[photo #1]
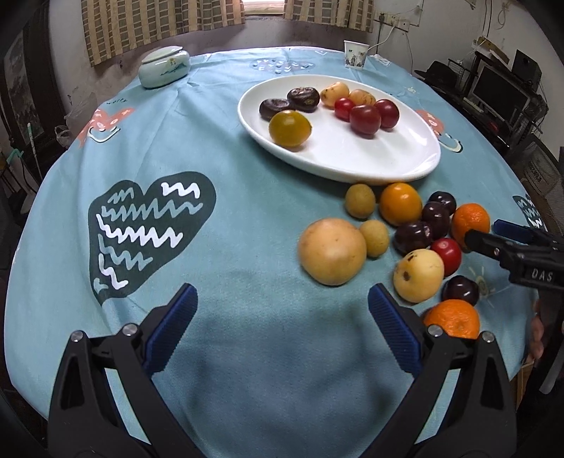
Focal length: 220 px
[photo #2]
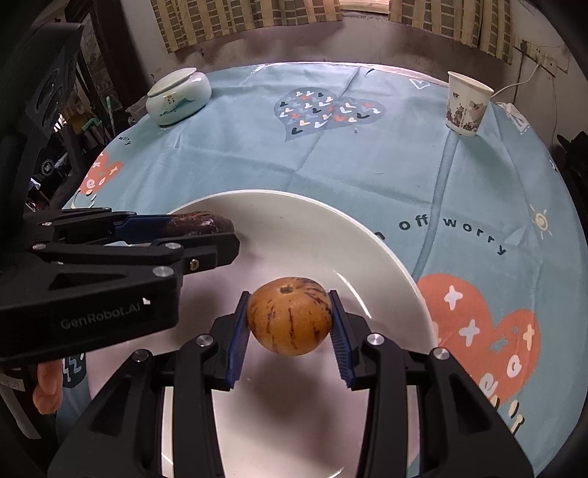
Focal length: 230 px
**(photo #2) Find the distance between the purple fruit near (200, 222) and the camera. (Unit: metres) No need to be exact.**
I'd say 0.14 m.

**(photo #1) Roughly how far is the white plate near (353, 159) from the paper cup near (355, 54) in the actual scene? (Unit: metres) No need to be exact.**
Straight line: 0.45 m.

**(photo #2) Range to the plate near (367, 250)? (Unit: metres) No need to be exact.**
I'd say 0.13 m.

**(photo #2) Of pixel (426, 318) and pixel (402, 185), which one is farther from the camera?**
That's pixel (402, 185).

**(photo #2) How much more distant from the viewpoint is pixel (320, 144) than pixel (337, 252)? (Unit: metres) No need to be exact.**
0.10 m, approximately.

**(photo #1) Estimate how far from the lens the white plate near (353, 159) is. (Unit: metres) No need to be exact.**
Looks like 0.21 m.

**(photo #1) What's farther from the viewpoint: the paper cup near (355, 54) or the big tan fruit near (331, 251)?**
That would be the paper cup.

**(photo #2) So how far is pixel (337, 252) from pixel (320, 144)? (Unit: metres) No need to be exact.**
Roughly 0.15 m in a straight line.

